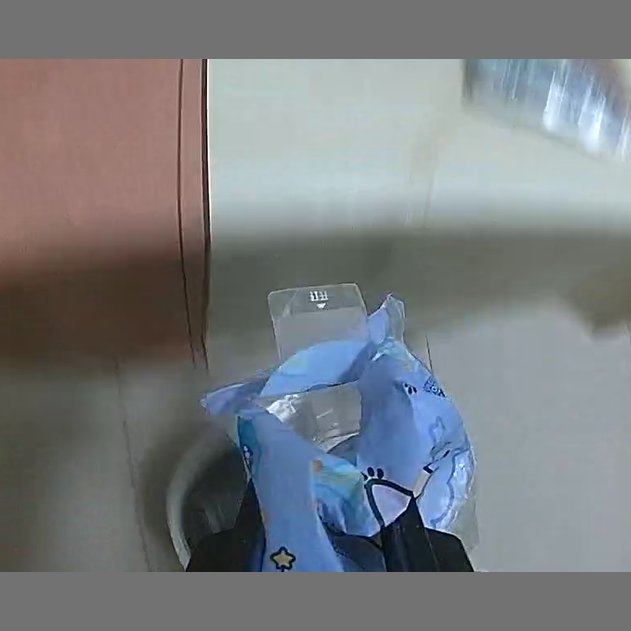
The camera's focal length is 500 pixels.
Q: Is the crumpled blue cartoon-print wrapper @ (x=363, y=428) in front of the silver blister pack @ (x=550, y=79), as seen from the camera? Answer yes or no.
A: yes
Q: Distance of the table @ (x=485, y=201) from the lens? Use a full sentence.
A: The camera depth at the table @ (x=485, y=201) is 26 cm.
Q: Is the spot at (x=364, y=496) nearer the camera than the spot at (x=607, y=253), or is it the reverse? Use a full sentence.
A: In the comparison between the spot at (x=364, y=496) and the spot at (x=607, y=253), the closer to the camera is the spot at (x=364, y=496).
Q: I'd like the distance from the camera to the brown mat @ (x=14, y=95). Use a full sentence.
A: From the lens, the brown mat @ (x=14, y=95) is about 22 cm away.
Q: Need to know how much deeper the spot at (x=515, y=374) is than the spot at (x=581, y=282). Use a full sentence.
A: The front-to-back separation from the spot at (x=581, y=282) back to the spot at (x=515, y=374) is 63 cm.
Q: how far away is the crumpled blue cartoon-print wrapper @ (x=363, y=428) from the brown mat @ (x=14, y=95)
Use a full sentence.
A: The vector from the brown mat @ (x=14, y=95) to the crumpled blue cartoon-print wrapper @ (x=363, y=428) has a length of 26 cm.
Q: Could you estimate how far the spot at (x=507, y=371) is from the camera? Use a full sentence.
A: The camera is separated from the spot at (x=507, y=371) by 105 cm.
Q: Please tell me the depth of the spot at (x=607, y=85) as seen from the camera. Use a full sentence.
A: The picture puts the spot at (x=607, y=85) at a depth of 32 cm.
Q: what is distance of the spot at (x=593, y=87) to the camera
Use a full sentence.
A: The spot at (x=593, y=87) appears at a camera distance of 31 cm.
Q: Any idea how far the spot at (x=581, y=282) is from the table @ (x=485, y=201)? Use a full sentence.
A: The 3D distance between the spot at (x=581, y=282) and the table @ (x=485, y=201) comes to 23 cm.
